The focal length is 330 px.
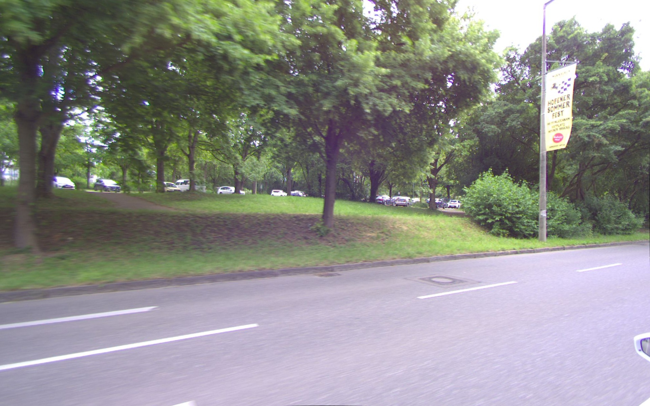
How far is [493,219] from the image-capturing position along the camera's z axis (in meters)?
19.0

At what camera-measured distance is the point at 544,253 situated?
1224cm

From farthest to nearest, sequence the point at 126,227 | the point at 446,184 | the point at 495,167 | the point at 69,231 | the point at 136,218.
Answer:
the point at 446,184, the point at 495,167, the point at 136,218, the point at 126,227, the point at 69,231

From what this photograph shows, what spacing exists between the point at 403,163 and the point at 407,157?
2185mm

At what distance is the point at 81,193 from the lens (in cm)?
1789

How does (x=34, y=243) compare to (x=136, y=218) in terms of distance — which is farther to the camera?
(x=136, y=218)

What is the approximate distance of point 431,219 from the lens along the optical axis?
56.2 feet

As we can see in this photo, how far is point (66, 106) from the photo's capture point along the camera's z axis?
7845 mm

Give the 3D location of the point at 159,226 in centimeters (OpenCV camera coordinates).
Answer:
(-536, 66, 1064)

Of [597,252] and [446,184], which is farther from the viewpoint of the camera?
[446,184]

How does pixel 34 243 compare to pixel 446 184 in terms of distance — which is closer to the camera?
pixel 34 243

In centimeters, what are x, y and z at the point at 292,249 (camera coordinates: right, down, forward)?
(-105, 128, 1010)

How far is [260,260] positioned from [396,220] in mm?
9157

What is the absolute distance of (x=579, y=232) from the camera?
20616mm

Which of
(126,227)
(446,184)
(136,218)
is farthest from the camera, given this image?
(446,184)

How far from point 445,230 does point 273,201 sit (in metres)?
11.0

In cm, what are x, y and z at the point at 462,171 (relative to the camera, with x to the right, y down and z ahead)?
(1235, -298, 3051)

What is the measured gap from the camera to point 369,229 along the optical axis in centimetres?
1408

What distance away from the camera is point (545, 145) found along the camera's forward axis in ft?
50.9

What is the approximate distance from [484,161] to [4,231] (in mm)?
28239

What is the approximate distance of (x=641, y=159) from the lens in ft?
80.4

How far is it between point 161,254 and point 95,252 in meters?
1.49

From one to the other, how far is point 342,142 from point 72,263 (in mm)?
9813
